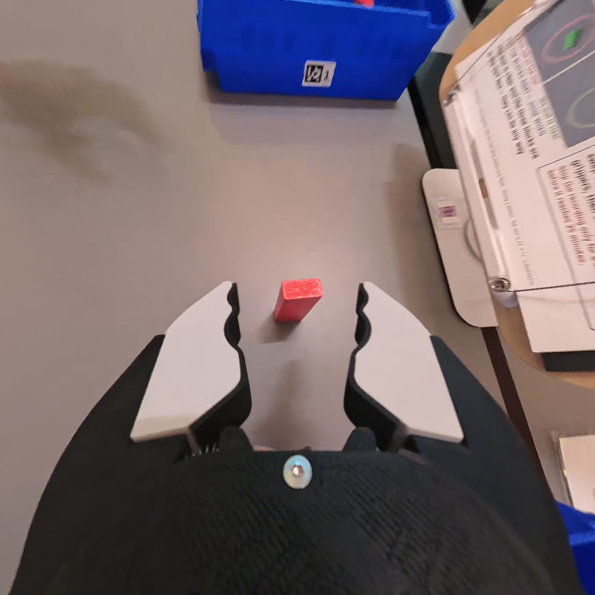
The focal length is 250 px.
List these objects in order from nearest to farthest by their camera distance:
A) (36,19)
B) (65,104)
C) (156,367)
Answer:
(156,367)
(65,104)
(36,19)

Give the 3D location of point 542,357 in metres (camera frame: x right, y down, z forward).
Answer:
(0.174, 0.043, 0.178)

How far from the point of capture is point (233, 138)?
0.322 meters

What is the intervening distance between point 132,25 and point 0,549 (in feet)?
1.928

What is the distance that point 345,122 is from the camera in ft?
1.181

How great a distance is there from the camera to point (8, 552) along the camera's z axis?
0.606ft

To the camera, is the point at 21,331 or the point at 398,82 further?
the point at 398,82

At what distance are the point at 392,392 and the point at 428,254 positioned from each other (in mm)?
297

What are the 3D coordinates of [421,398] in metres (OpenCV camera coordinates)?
(0.034, 0.028, 0.068)

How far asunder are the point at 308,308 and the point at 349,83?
1.122ft

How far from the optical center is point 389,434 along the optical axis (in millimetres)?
65

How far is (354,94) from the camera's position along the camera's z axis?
366 mm

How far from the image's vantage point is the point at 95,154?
28.6 centimetres

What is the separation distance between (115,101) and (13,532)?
0.437 metres

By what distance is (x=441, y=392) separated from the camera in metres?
0.070

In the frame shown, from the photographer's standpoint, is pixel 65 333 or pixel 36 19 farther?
pixel 36 19

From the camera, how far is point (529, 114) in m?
0.202

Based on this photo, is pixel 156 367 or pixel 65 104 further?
pixel 65 104

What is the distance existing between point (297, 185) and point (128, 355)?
0.874 feet

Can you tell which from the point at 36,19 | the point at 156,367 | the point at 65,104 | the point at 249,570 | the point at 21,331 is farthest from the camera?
the point at 36,19

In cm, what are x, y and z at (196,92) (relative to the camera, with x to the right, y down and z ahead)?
(-13.5, -27.3, 33.4)

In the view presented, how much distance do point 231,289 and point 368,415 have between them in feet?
0.258

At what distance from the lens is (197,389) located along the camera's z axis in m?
0.071
